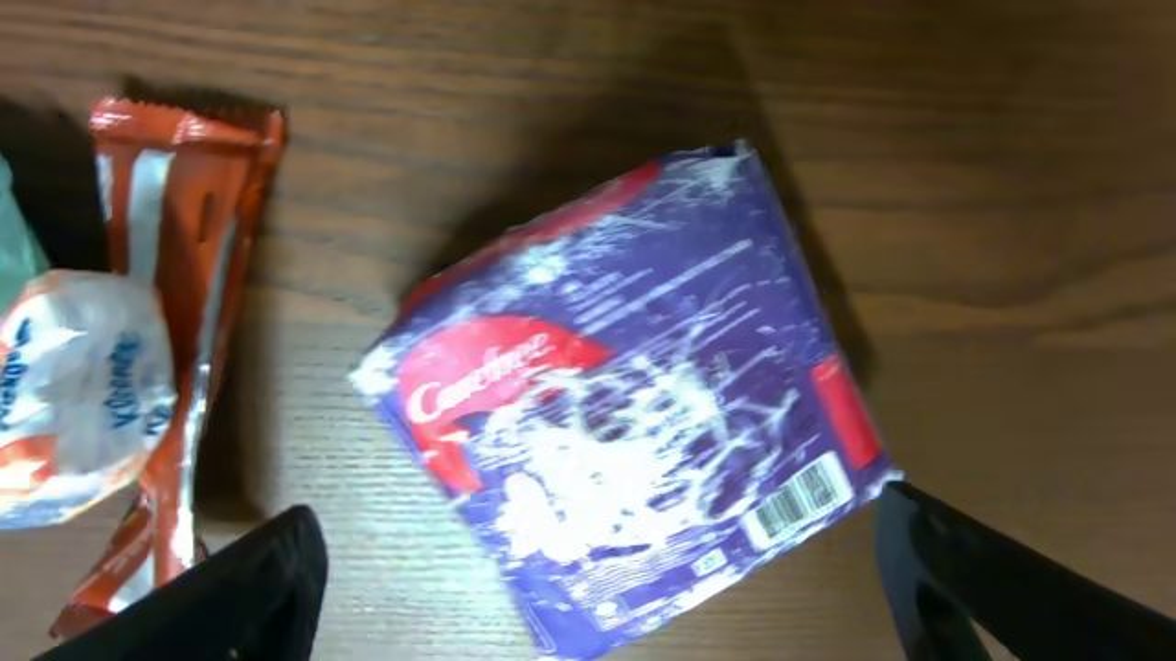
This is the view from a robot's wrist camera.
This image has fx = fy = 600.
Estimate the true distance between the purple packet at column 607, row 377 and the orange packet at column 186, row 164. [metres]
0.137 metres.
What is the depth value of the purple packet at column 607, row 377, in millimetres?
155 millimetres.
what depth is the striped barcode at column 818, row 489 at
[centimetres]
16.8 centimetres.
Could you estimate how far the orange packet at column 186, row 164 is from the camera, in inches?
6.8 inches.
